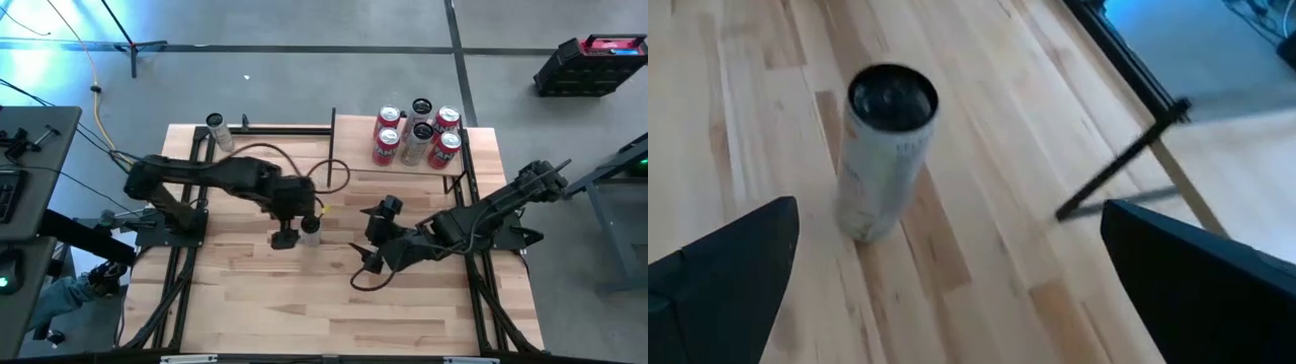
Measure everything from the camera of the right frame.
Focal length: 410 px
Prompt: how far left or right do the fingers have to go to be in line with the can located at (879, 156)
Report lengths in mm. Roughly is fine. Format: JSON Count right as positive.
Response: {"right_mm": -36}

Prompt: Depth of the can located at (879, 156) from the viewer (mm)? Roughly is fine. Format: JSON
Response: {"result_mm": 248}

